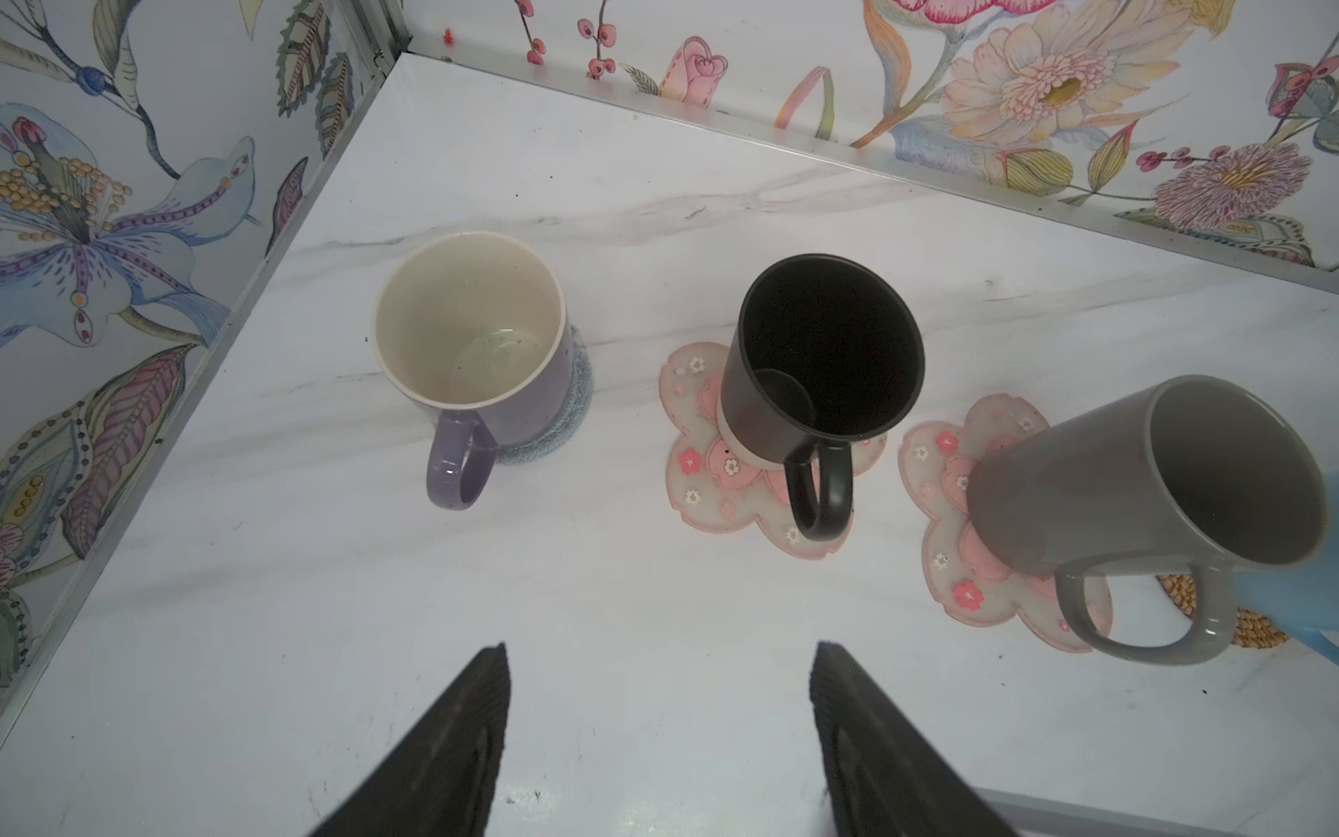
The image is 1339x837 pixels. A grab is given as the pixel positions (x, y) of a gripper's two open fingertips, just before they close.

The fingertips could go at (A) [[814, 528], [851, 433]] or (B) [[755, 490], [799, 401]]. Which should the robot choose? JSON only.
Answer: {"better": "B", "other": "finger_hits_object"}

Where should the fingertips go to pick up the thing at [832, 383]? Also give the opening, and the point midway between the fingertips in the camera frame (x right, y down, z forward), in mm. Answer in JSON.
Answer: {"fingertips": [[710, 374], [878, 453]], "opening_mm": 90, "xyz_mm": [64, 2, 233]}

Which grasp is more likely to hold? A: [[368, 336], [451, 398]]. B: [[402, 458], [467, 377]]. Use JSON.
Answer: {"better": "B", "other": "finger_hits_object"}

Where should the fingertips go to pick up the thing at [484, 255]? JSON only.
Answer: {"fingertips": [[414, 434], [589, 359]]}

